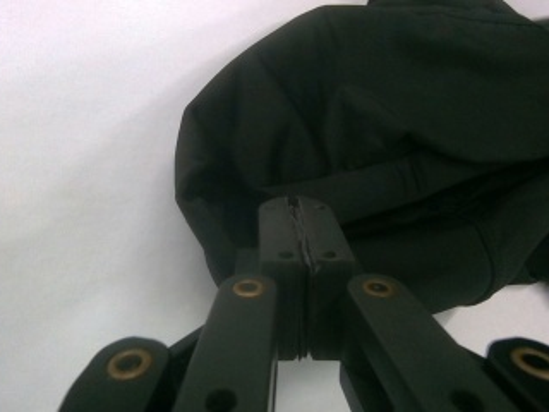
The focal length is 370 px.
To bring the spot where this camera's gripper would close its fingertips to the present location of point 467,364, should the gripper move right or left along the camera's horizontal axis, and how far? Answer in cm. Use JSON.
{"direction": "right", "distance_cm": 2.4}

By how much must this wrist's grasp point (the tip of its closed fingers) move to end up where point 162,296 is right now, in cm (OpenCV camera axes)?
(-4.8, 2.8, 3.1)

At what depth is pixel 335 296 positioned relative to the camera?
8.1 cm

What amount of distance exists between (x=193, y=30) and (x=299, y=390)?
0.190 metres

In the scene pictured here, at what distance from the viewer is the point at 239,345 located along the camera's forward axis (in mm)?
58

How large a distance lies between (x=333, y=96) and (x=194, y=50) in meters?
0.080

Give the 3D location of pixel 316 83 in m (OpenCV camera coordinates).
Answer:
(0.021, -0.063, 0.192)

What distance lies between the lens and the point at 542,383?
5.4 centimetres

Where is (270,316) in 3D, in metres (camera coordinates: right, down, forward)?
(-0.001, 0.019, 0.065)

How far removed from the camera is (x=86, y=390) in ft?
0.167

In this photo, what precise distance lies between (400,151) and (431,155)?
1.5 centimetres

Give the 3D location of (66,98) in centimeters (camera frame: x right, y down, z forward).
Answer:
(-9.4, -4.9, 16.3)

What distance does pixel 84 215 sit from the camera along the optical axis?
0.480 feet

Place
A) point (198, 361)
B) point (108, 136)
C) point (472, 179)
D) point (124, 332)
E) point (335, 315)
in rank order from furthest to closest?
point (472, 179) → point (108, 136) → point (124, 332) → point (335, 315) → point (198, 361)

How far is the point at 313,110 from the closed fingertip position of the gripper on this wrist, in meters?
0.094

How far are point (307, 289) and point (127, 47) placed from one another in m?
0.165

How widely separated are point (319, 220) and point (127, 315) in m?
0.085

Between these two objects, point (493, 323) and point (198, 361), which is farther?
point (493, 323)

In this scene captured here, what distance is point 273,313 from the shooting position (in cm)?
6.6

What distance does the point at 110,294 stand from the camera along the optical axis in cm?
13.8

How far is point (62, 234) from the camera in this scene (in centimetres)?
14.0

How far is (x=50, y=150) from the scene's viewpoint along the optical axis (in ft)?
0.497

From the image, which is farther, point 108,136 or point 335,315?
point 108,136

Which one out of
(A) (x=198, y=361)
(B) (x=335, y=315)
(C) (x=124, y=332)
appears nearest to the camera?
(A) (x=198, y=361)

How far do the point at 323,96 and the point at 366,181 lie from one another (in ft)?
0.160

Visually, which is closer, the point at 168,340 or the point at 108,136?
the point at 168,340

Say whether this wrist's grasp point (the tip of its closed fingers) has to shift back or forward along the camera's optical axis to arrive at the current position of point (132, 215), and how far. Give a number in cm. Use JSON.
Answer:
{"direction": "forward", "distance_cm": 3.9}
